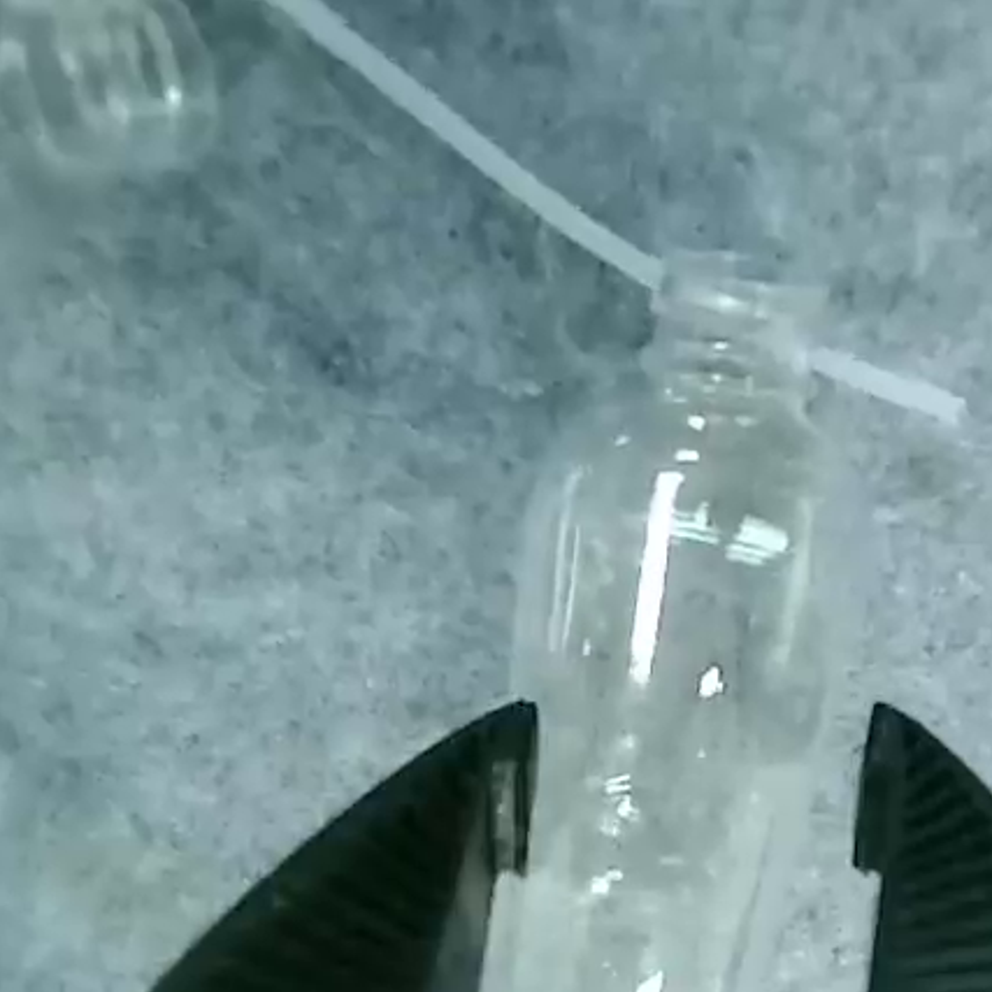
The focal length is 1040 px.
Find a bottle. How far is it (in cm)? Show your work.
Location: (667, 612)
Edge pixels: (514, 668), (822, 693)
Size in the image = √((822 − 514)² + (693 − 668)²) = 309 px
Real size ≈ 4.5 cm
Depth = focal length × real size / size in the image = 1040 × 4.5 / 309 = 15.1 cm
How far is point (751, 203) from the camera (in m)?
0.129
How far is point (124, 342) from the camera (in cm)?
14.1
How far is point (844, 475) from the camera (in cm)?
14.4
